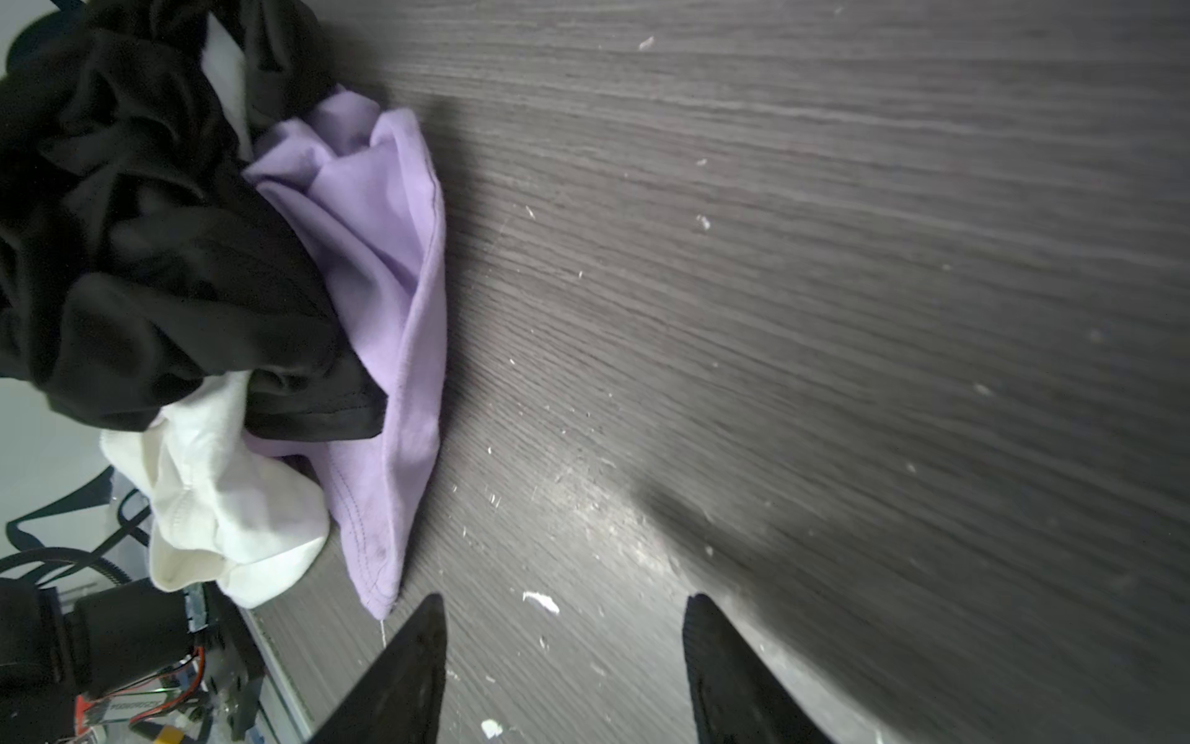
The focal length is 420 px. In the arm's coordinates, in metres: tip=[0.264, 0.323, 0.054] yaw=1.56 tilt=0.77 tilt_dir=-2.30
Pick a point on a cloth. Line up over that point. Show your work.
Cloth: at (341, 172)
Spot straight below the gripper: (639, 555)
Offset right in the picture ≈ -0.108 m
Offset up in the picture ≈ 0.125 m
Picture right, in the arm's axes = (cos(yaw), sin(yaw)) = (cos(1.56), sin(1.56)) = (0.011, 1.000)
Picture up, in the arm's axes = (-sin(yaw), cos(yaw)) = (-1.000, 0.011)
Move = offset right × picture right + offset up × picture up = -0.108 × (0.011, 1.000) + 0.125 × (-1.000, 0.011) = (-0.126, -0.107) m
New position = tip + move = (0.264, 0.323) + (-0.126, -0.107) = (0.138, 0.216) m
Length of the move = √((-0.126)² + (-0.107)²) = 0.165 m
Lined up before moving (within 0.02 m)? 0.165 ≥ 0.02, so no
